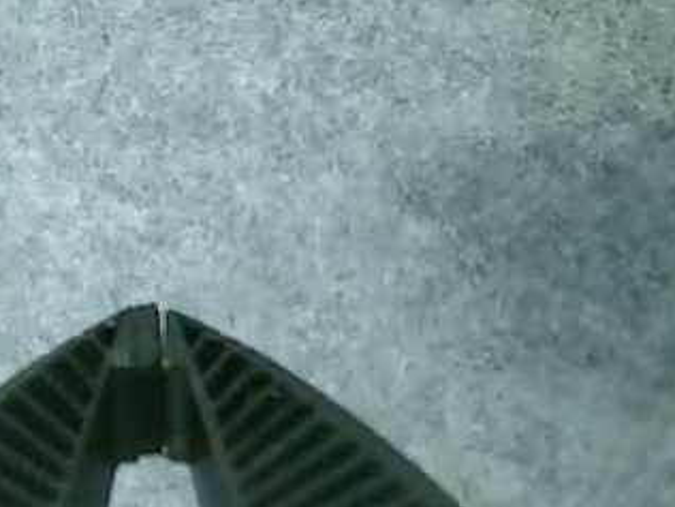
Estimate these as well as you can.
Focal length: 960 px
Depth to point (592,298), please. (Unit: cm) Leave out the unit. 22.1
Find the distance between point (291,332) and point (84,71). (Unit: cm) Leave out the unit. 7.9
Please report the distance between the lens and point (242,238). (Unit: cm) Leave out the unit. 22.5
what depth is point (364,193) at
(Unit: cm) Leave out the unit. 22.2
What's the depth to point (656,48)? (Unit: cm) Leave out the unit. 21.7
Estimate the camera's range to point (41,238). (Unit: cm) Leave out the unit. 22.7
In three-dimensional space, how far apart are point (41,238) and point (364,193)? (Unit: cm) Leave out the unit. 7.8
Taking 40 cm as the threshold, is point (291,332) beyond it from the camera? Nope
